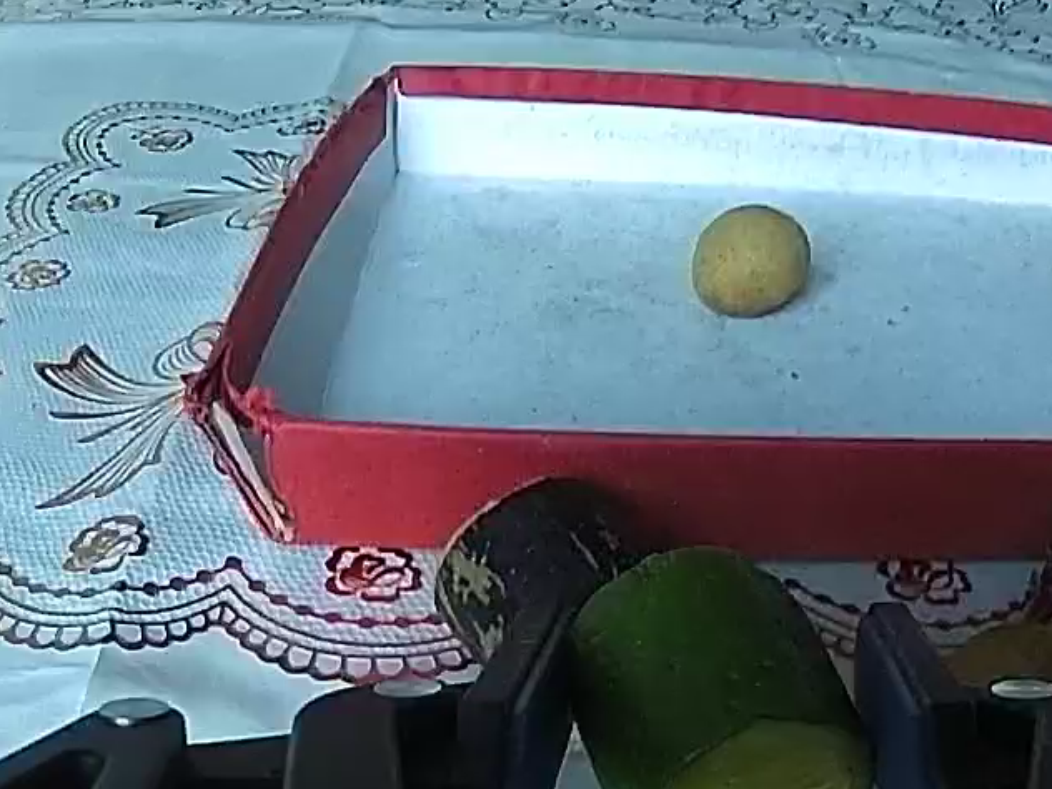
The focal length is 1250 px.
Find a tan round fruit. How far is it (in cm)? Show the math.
Position in the image: (749, 263)
Edge pixels: (693, 261), (808, 261)
Apparent size = 808 - 693 = 115 px
Actual size ≈ 2.9 cm
Depth = focal length · actual size / apparent size = 1250 · 2.9 / 115 = 31.5 cm
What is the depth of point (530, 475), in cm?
21.2
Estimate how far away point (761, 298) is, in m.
0.31
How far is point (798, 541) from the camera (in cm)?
23.2
